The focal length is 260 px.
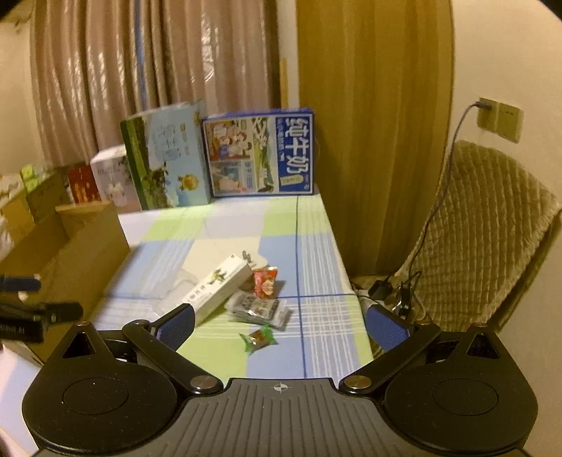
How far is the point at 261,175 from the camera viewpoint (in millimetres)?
666

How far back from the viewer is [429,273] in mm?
758

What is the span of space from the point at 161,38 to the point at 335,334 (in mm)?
1655

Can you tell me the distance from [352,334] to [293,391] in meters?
0.320

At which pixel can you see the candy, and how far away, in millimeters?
(259, 338), 336 millimeters

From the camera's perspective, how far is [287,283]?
436 mm

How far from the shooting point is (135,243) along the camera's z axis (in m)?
0.553

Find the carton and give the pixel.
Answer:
(217, 290)

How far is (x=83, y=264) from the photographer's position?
367mm

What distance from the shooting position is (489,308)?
0.462 m

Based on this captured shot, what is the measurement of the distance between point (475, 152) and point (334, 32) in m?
0.489

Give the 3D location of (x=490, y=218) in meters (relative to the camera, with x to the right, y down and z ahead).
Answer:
(0.514, -0.061, 0.491)

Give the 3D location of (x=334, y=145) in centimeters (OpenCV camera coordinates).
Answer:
(15.5, -28.3, 71.1)

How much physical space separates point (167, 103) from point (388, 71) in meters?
1.233

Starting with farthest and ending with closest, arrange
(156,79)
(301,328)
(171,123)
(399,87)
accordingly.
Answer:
(156,79)
(399,87)
(171,123)
(301,328)

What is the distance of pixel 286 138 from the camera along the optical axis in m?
0.604

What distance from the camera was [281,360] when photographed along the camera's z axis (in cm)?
31.8

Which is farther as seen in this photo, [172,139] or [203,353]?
[172,139]

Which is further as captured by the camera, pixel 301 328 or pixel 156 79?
pixel 156 79
